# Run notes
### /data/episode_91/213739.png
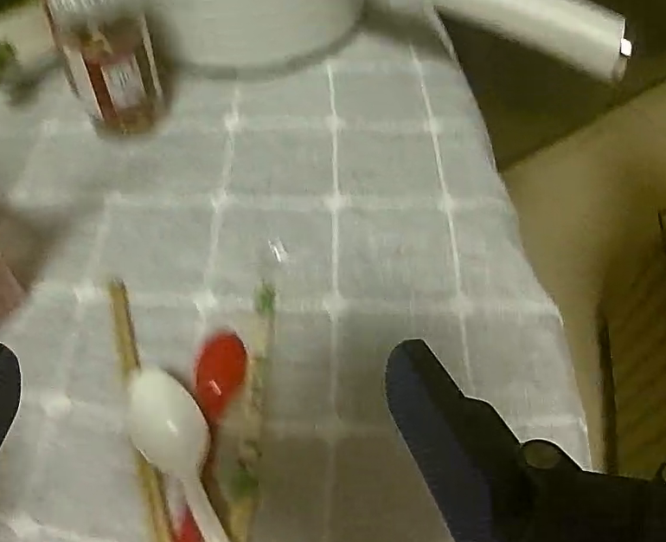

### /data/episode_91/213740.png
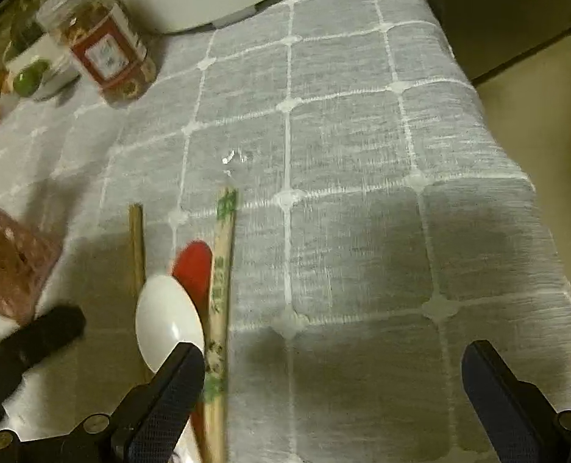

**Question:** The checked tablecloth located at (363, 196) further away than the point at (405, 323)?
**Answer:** yep

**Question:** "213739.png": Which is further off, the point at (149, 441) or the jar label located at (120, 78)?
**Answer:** the jar label located at (120, 78)

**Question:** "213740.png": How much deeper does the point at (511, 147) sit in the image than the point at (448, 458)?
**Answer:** approx. 383 millimetres

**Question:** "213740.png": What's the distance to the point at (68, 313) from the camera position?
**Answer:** approx. 148 millimetres

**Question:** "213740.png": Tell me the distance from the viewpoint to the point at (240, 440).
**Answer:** approx. 156 millimetres

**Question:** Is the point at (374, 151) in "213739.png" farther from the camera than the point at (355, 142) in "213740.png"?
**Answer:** yep

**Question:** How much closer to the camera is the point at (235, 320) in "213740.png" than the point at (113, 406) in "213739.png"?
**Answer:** 67 millimetres

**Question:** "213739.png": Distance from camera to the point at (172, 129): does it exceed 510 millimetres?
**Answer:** nope

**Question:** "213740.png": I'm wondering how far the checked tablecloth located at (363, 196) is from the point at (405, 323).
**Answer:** approx. 69 millimetres

